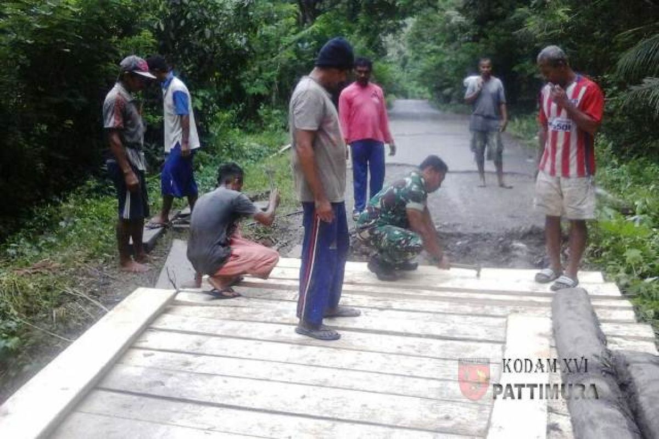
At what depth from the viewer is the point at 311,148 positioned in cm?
381

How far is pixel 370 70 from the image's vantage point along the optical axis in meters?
7.34

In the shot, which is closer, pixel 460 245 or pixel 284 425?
pixel 284 425

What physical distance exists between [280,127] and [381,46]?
413 inches

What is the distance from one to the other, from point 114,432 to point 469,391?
1637 millimetres

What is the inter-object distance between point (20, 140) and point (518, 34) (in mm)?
11047

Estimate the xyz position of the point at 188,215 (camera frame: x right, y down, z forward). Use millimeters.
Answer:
(-1604, -41, 7816)

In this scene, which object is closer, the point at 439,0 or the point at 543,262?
the point at 543,262

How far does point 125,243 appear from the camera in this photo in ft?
20.3

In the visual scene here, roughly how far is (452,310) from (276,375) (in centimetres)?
140

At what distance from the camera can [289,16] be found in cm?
1830

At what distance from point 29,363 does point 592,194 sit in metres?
4.03

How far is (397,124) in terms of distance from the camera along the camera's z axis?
2300 cm

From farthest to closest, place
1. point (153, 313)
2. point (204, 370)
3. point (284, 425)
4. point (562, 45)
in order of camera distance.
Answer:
point (562, 45) → point (153, 313) → point (204, 370) → point (284, 425)

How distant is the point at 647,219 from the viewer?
651 cm

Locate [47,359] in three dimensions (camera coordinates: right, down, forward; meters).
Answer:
(-1.95, 0.97, 4.74)

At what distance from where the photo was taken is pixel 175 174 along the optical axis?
276 inches

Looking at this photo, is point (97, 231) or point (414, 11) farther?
point (414, 11)

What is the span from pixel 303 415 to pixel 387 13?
2179 cm

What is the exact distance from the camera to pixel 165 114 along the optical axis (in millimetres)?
7004

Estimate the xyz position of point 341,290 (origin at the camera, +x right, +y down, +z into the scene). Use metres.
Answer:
(0.08, 0.46, 4.44)

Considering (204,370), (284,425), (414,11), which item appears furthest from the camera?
(414,11)

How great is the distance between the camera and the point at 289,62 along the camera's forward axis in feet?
58.3
